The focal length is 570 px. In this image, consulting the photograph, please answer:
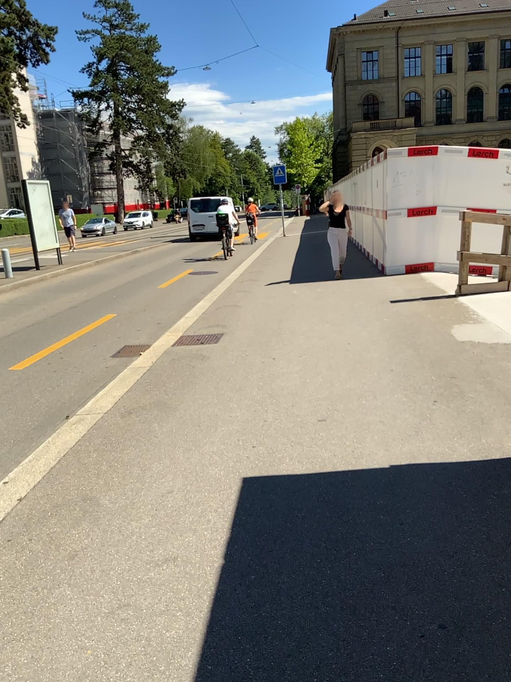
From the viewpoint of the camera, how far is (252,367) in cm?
496

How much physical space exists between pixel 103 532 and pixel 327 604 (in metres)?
1.13

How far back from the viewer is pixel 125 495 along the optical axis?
117 inches

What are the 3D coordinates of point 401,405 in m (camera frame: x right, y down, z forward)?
(0.99, 0.45, 3.87)

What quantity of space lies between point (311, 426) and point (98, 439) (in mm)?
1387

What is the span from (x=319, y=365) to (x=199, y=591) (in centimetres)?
294

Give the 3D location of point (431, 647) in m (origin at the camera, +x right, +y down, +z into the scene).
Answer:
(0.56, 0.99, 1.83)

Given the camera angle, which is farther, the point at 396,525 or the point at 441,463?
the point at 441,463

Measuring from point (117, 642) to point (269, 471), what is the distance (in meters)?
1.30

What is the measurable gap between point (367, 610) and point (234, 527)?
2.50ft

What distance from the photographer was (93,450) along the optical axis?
11.6ft

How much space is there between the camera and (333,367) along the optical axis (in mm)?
4812

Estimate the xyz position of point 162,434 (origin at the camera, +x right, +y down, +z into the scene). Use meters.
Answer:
(-0.62, 0.62, 3.72)

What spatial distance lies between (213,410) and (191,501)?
1253mm

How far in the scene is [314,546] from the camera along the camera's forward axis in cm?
241

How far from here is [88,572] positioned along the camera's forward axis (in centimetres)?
236

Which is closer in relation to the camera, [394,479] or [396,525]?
[396,525]

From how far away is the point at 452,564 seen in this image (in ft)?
7.29

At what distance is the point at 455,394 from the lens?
3.95 m

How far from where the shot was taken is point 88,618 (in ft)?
6.87
